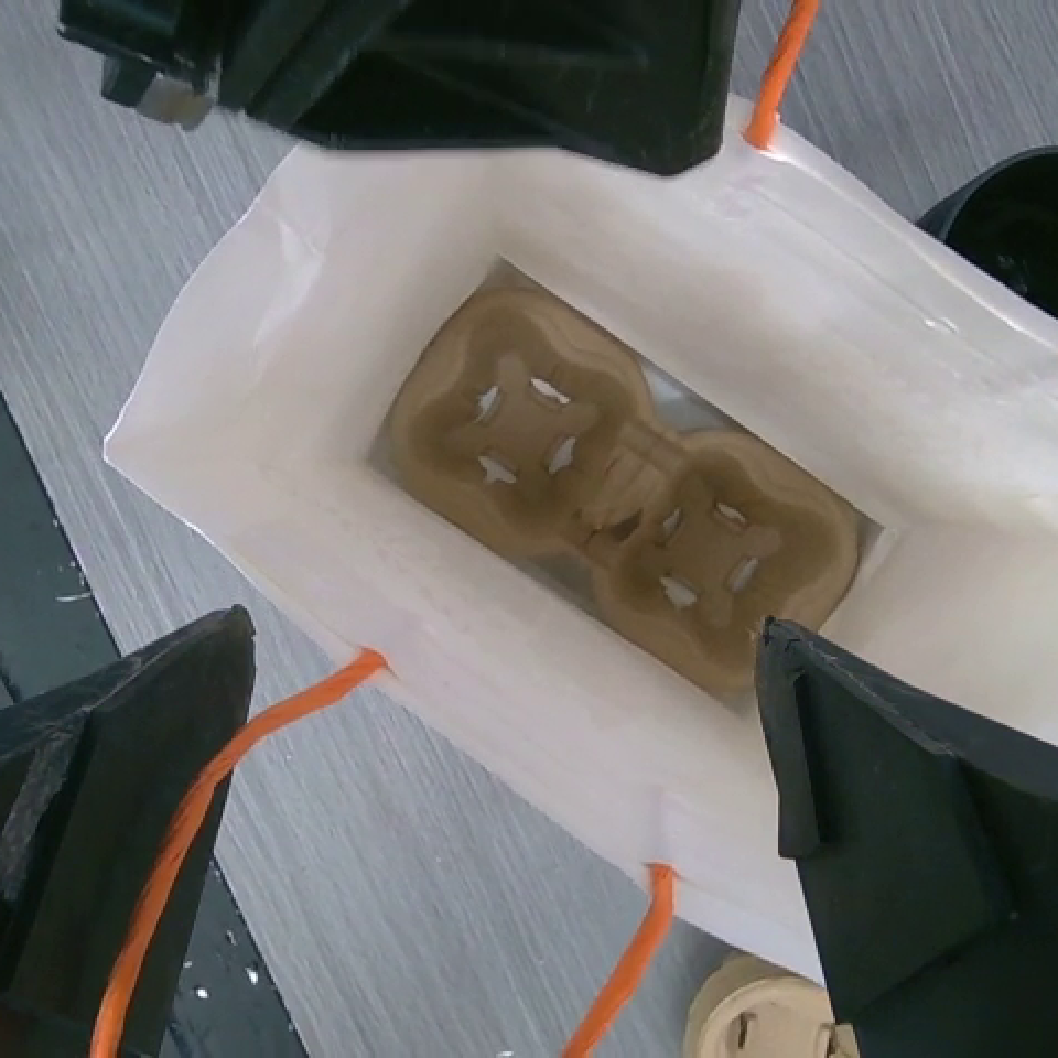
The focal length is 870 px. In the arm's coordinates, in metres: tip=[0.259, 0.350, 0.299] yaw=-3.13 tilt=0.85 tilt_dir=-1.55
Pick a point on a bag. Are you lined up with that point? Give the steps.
Bag: pixel (1034, 497)
Going straight down, the gripper lands at: (516, 552)
Offset right in the picture ≈ 0.145 m
Offset up in the picture ≈ 0.025 m
Picture right, in the arm's axes = (cos(yaw), sin(yaw)) = (cos(-3.13), sin(-3.13)) = (-1.000, -0.012)
Picture up, in the arm's axes = (-sin(yaw), cos(yaw)) = (0.012, -1.000)
Move = offset right × picture right + offset up × picture up = 0.145 × (-1.000, -0.012) + 0.025 × (0.012, -1.000) = (-0.145, -0.027) m
Goal = tip + move = (0.259, 0.350) + (-0.145, -0.027) = (0.114, 0.323) m
Length of the move = √((-0.145)² + (-0.027)²) = 0.147 m
Lined up (within 0.02 m)? 0.147 ≥ 0.02, so no
